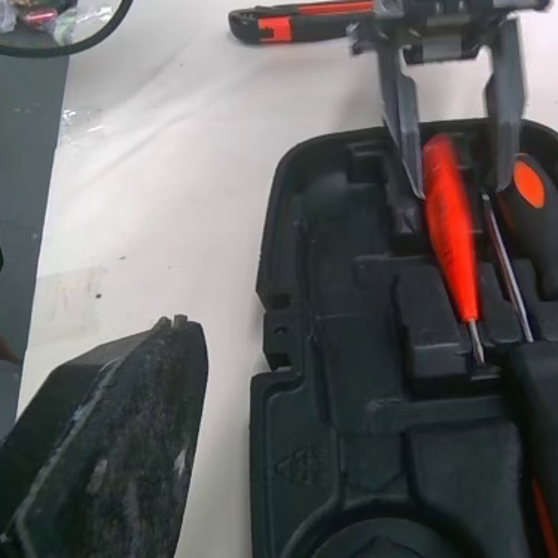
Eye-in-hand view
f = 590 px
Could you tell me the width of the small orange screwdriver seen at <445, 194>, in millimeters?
16
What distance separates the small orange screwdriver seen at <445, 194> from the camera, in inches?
10
